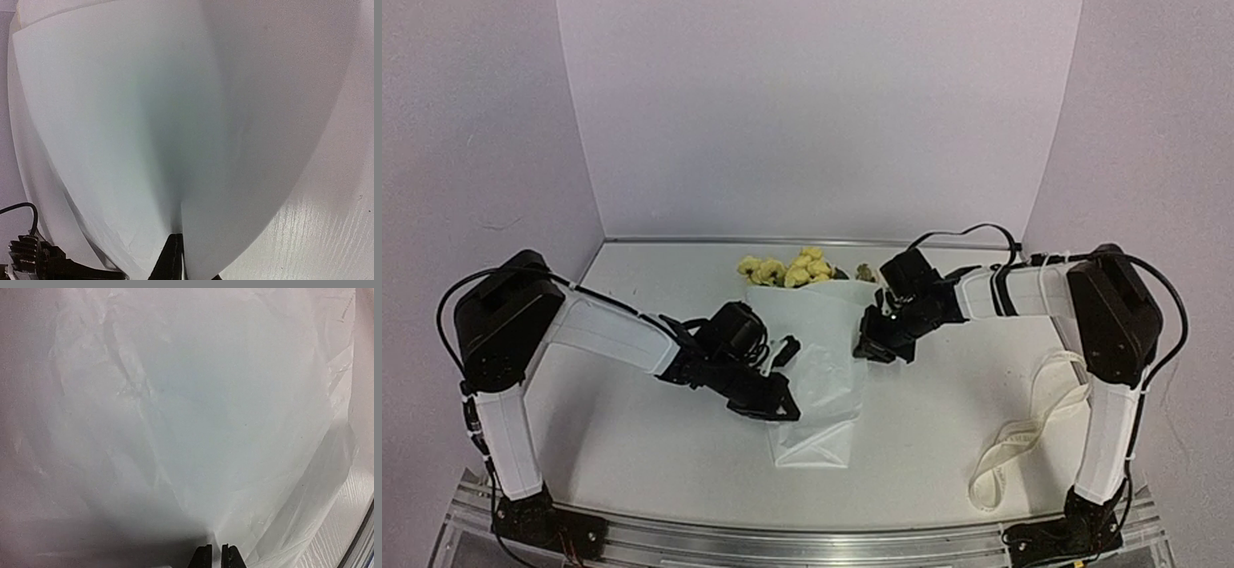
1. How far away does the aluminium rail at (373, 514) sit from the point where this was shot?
Approximately 0.261 metres
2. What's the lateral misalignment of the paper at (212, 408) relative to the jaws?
0.004 metres to the left
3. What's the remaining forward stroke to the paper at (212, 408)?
Approximately 0.047 metres
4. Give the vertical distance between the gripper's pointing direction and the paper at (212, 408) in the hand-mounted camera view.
0.048 metres up
